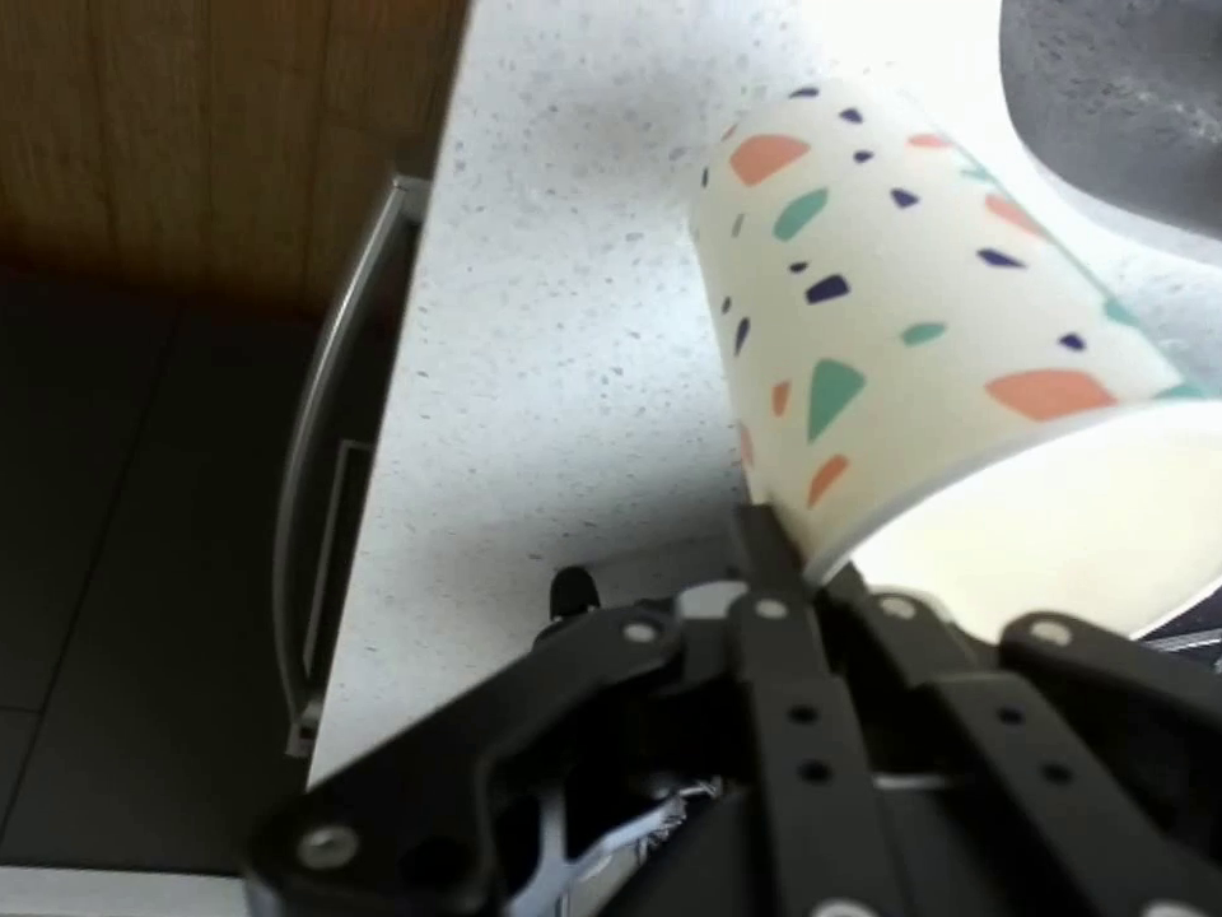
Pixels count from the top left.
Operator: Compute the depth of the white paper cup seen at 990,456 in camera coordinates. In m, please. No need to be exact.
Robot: 0.12 metres, roughly.
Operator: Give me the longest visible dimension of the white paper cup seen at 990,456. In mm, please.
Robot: 130 millimetres.
